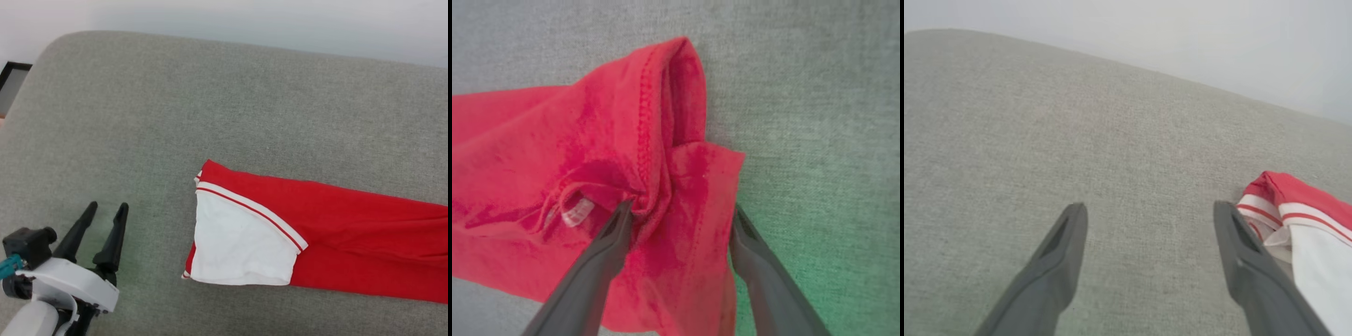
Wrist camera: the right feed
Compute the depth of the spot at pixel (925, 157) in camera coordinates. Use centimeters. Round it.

About 21 centimeters.

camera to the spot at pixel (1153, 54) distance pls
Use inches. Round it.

The depth is 21 inches.

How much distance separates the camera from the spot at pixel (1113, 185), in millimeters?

It's about 220 millimeters away.

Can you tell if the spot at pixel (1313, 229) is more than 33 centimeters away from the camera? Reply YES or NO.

NO

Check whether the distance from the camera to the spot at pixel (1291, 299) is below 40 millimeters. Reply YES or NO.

NO

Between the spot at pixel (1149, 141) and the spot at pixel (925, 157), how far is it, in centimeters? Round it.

It's about 16 centimeters.

